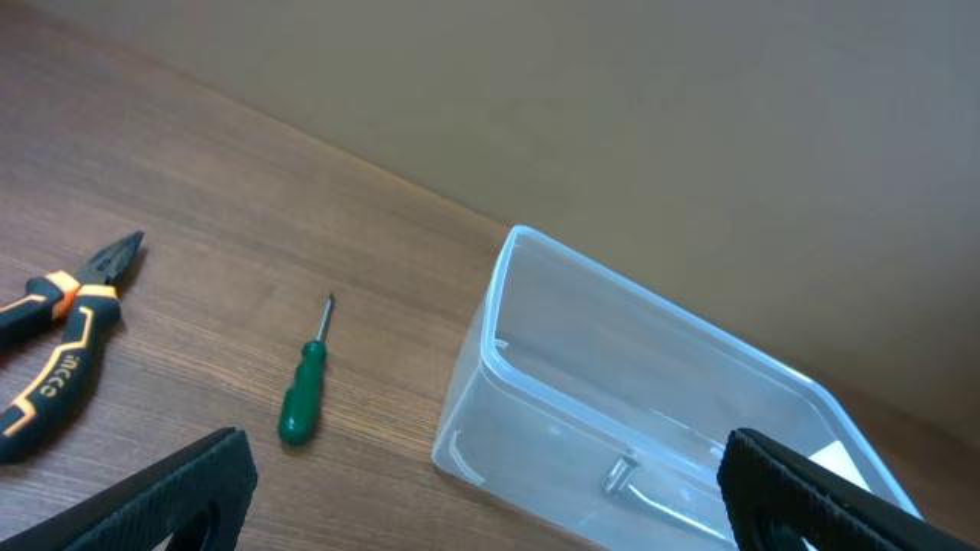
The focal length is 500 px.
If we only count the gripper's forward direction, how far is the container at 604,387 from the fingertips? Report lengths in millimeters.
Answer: 289 millimeters
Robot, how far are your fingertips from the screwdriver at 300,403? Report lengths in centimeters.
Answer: 20.8 centimeters
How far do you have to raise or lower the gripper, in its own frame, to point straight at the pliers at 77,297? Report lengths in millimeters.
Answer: down by 50 millimeters
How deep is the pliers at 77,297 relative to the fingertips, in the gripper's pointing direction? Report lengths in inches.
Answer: 6.0 inches
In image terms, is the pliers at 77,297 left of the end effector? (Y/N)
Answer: Y
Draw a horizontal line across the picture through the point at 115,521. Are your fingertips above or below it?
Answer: above
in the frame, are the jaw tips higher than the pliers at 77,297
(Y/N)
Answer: N
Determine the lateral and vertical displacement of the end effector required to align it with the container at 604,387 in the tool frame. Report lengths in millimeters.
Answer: right by 101 millimeters, down by 215 millimeters
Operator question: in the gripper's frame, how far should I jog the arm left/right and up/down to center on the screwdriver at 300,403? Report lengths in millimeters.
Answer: left by 104 millimeters, down by 109 millimeters
